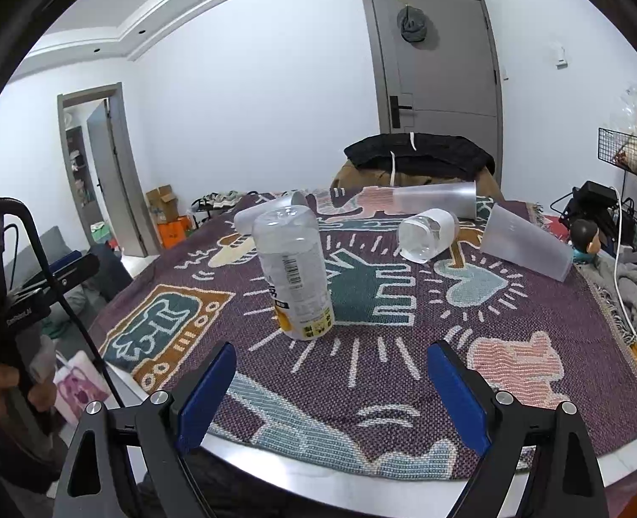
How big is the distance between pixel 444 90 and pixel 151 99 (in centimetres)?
261.3

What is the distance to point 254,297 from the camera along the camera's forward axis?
348 millimetres

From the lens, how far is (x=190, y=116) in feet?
6.19

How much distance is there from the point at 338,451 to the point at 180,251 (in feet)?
1.54

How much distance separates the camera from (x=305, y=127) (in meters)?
1.73

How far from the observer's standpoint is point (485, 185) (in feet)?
1.98

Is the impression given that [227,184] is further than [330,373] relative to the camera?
Yes

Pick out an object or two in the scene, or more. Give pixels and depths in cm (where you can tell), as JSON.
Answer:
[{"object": "small clear cup", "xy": [427, 234]}, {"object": "frosted cup", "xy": [525, 244], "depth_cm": 29.3}]

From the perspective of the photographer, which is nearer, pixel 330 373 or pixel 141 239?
pixel 330 373

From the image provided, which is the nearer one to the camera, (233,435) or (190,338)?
(233,435)

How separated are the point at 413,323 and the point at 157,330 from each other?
333 mm

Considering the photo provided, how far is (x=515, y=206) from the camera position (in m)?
0.47

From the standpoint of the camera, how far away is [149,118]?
1.98 m

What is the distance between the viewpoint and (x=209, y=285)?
0.39 metres

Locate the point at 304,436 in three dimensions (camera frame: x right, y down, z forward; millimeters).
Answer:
(-12, 138, 170)

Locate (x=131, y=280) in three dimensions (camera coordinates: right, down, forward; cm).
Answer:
(-114.6, 11.2, 129.3)

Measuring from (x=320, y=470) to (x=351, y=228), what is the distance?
0.42 metres

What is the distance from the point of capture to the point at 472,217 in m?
0.46
